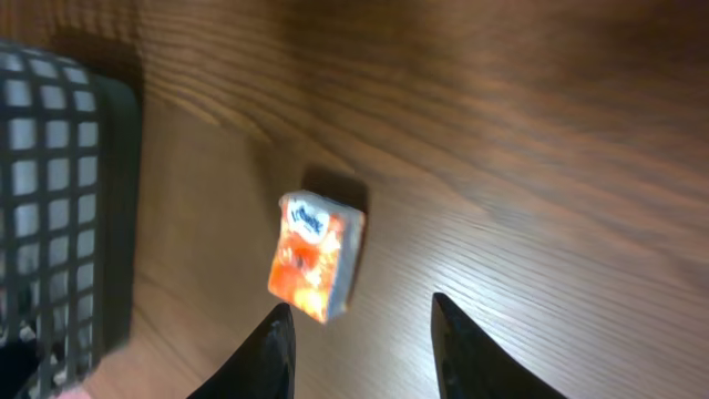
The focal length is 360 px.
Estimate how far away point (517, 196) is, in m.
0.185
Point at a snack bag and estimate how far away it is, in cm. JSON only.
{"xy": [321, 223], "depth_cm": 21.9}
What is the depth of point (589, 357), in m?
0.177
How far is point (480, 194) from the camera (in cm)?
19.5
